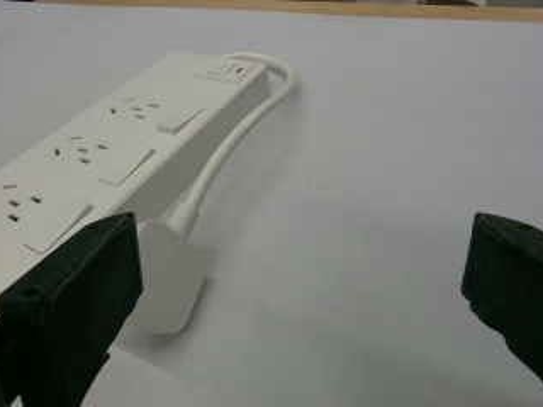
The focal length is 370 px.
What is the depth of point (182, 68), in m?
0.260
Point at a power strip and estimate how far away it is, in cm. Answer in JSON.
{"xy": [119, 161], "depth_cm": 19.0}
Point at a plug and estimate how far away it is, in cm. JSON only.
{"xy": [172, 262], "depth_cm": 13.9}
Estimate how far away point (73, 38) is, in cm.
40.2
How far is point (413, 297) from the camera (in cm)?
14.6
